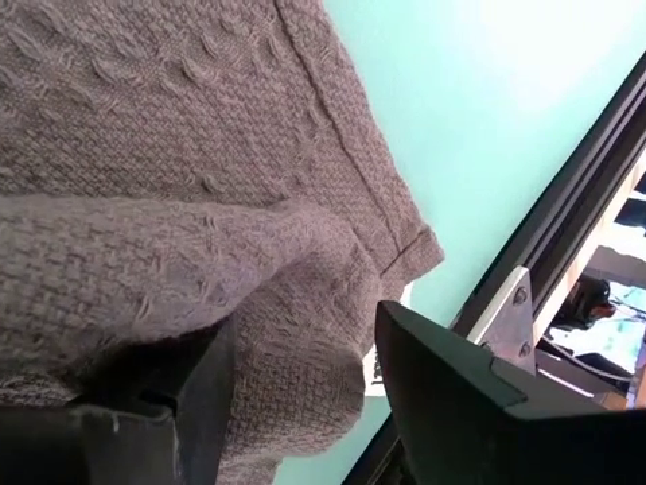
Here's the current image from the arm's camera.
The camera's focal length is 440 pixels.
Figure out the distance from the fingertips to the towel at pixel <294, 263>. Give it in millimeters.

17 mm

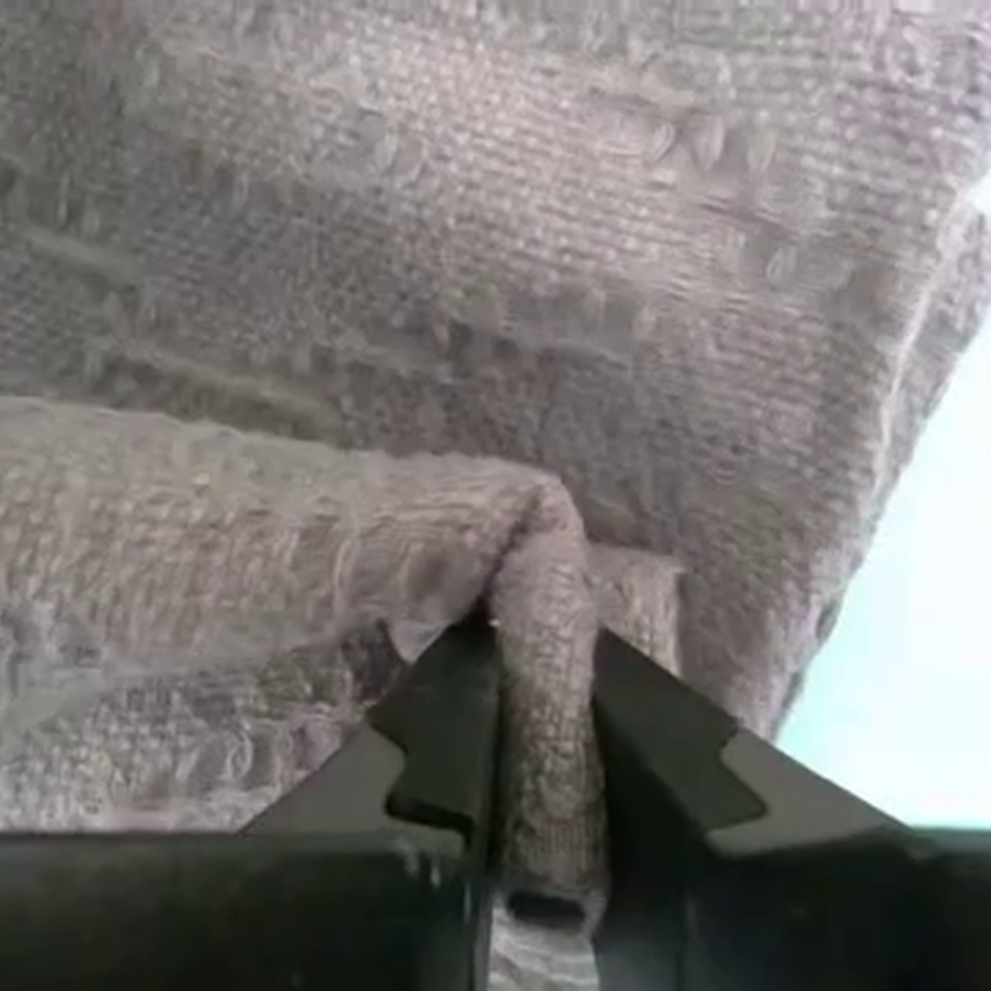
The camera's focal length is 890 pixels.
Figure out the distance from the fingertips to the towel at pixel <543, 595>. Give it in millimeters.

18 mm

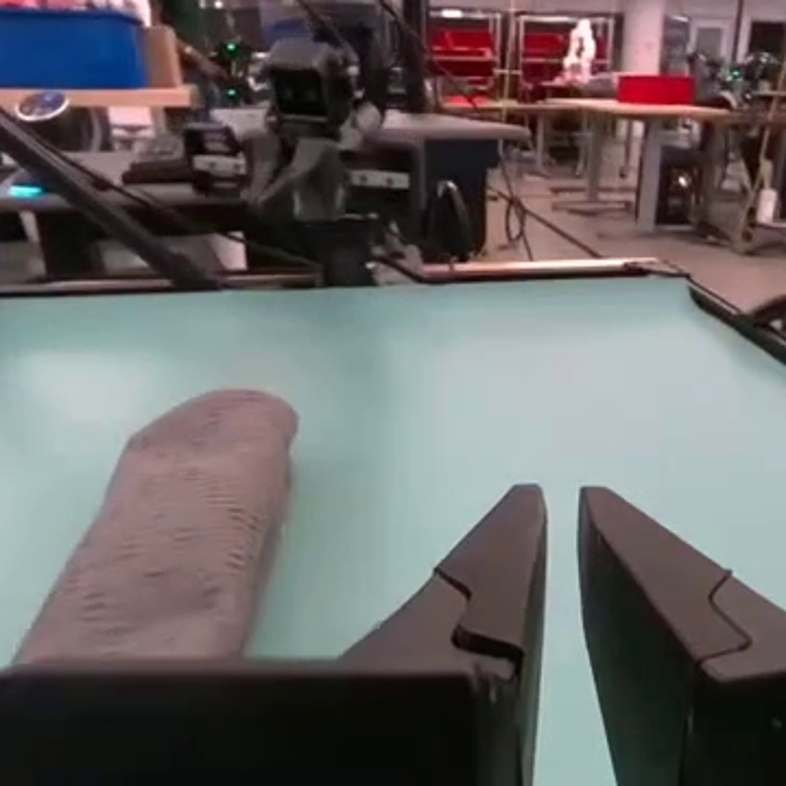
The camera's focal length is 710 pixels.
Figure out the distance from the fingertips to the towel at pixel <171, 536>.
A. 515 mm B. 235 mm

B. 235 mm

